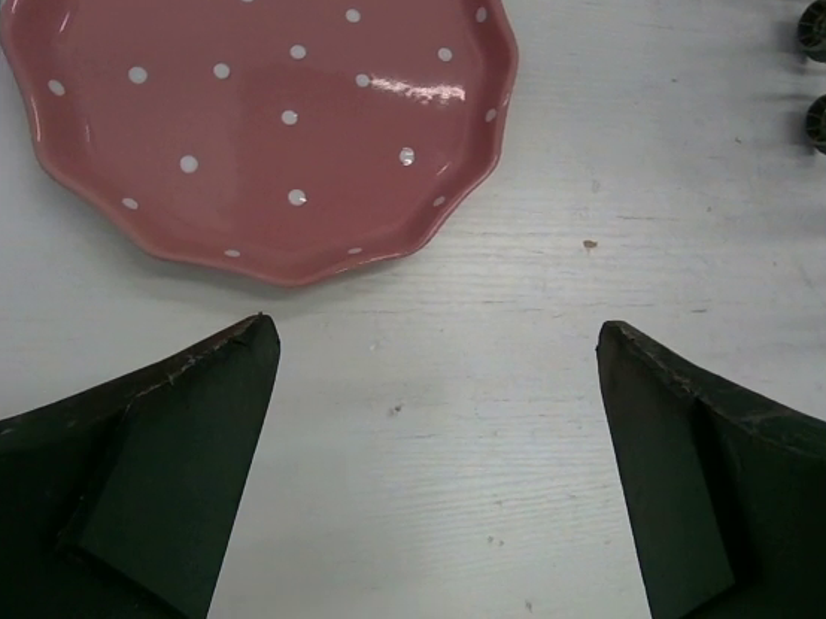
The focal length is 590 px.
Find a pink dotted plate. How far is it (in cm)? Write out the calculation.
Pixel: (269, 82)
Endpoints: (24, 93), (509, 93)
Apparent span = 509 - 24 = 485 px
Physical span: about 18.4 cm
Distance from the camera = focal length * physical span / apparent span = 590 * 18.4 / 485 = 22.4 cm
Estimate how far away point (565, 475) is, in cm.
26.5
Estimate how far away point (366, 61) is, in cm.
25.3
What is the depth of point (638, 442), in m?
0.114
